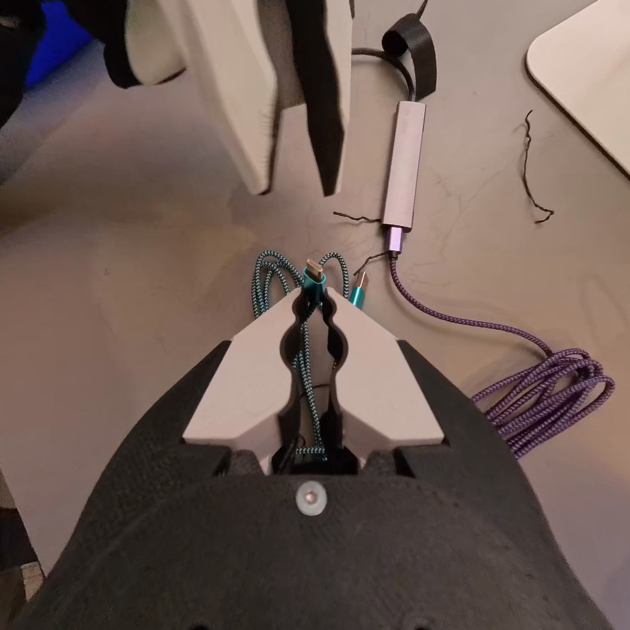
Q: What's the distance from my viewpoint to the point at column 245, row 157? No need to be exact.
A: That's 3 in.
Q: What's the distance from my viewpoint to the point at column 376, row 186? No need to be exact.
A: That's 8 in.
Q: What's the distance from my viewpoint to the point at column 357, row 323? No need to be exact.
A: That's 4 in.
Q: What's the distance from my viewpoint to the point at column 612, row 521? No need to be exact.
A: That's 6 in.
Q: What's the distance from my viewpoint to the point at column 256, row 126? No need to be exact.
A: That's 3 in.
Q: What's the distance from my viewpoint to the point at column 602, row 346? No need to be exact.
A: That's 7 in.
